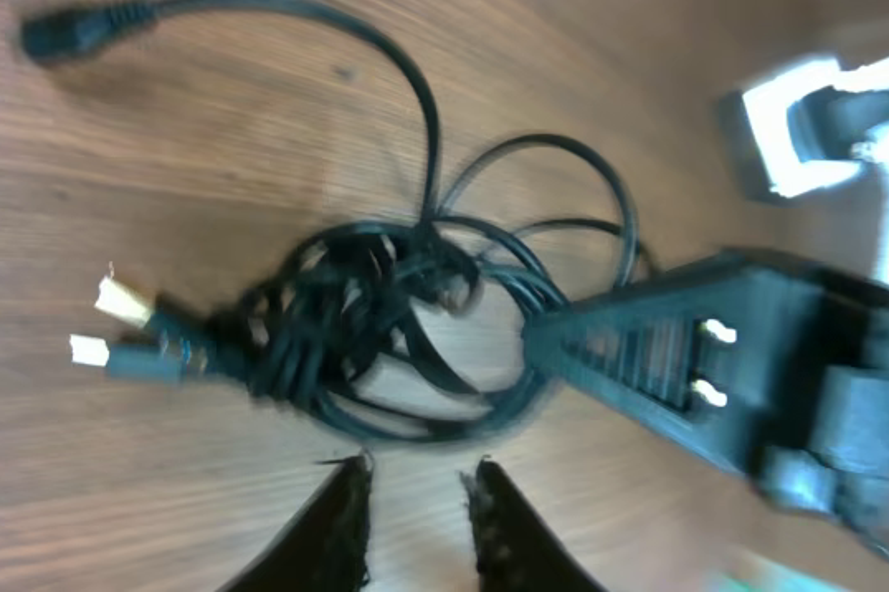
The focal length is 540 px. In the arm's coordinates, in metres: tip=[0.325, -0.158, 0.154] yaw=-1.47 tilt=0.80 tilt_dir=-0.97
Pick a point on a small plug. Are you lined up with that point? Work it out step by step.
Small plug: at (66, 35)
Going straight down, the gripper lands at: (155, 346)
Error right in the image ~ -0.026 m
Error up in the image ~ 0.114 m
Image right, in the arm's axes = (cos(yaw), sin(yaw)) = (cos(-1.47), sin(-1.47)) = (0.101, -0.995)
Image up, in the arm's axes = (-sin(yaw), cos(yaw)) = (0.995, 0.101)
Move = error right * image right + error up * image up = -0.026 * (0.101, -0.995) + 0.114 * (0.995, 0.101) = (0.111, 0.037) m
Goal = tip + move = (0.325, -0.158) + (0.111, 0.037) = (0.436, -0.121) m
Distance to move = sqrt(0.111**2 + 0.037**2) = 0.117 m
Lined up (within 0.02 m)? 0.117 >= 0.02, so no
